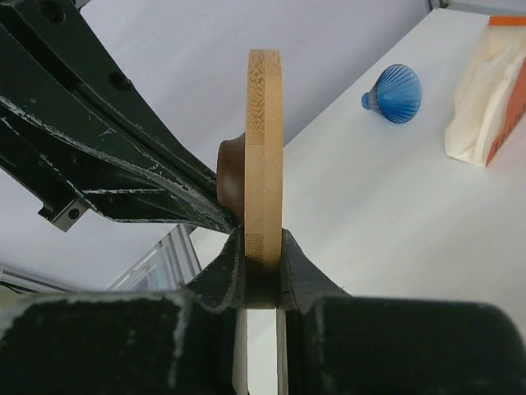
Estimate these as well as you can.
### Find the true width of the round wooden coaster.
~1.2 cm.

